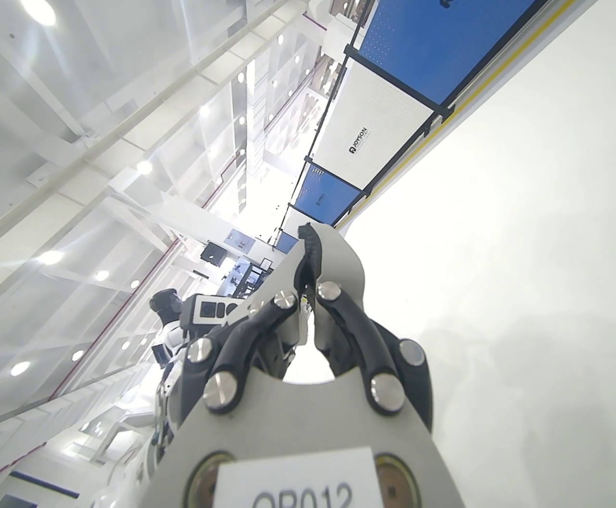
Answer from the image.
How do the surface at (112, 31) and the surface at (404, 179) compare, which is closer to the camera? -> surface at (404, 179)
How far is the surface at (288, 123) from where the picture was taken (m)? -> 8.67
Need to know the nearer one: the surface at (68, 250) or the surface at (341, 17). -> surface at (68, 250)
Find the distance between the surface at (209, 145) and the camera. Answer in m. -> 7.27
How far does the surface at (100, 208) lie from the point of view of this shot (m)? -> 5.39
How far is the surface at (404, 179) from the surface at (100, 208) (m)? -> 7.46
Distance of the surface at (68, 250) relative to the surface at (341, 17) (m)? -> 11.42
